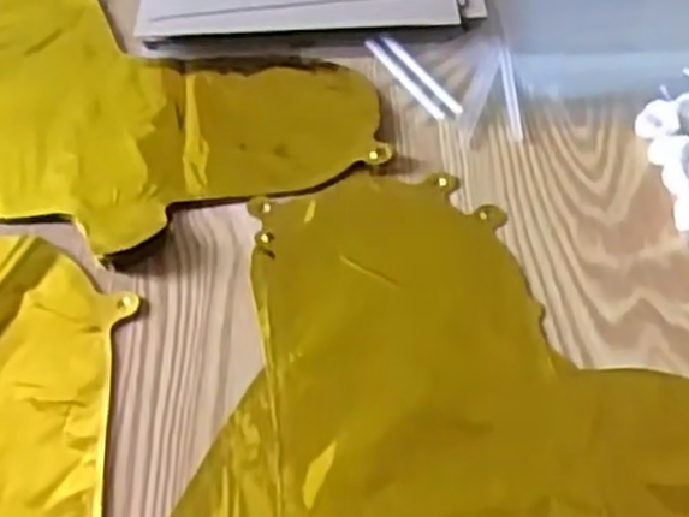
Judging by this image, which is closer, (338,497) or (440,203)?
(338,497)

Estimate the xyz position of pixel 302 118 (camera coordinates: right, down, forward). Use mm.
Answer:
(-24, -78, 539)

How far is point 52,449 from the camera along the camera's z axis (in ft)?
1.317

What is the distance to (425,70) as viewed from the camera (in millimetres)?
565

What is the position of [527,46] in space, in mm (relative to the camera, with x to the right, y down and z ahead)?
(109, -127, 582)

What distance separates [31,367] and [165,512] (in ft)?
0.315

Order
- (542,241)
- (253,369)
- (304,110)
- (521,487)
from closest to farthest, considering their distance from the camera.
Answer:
(521,487), (253,369), (542,241), (304,110)

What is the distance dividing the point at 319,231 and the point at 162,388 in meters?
0.114

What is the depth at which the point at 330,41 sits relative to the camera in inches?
23.18

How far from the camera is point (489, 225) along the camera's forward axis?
1.601 ft

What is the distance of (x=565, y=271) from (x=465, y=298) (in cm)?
5.3

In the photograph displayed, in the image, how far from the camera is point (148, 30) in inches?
23.40

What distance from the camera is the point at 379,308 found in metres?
0.452

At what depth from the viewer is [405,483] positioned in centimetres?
39.2

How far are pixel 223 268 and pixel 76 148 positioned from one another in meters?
0.126

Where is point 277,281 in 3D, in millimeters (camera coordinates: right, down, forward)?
(-32, 11, 464)

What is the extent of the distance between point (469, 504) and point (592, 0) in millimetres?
364

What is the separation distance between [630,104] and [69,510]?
1.199 feet

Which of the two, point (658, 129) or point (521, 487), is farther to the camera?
point (658, 129)

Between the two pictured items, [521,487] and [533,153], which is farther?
[533,153]

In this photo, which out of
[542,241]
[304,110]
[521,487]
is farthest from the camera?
[304,110]

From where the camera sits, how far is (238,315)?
453 mm

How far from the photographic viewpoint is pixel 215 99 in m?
0.557
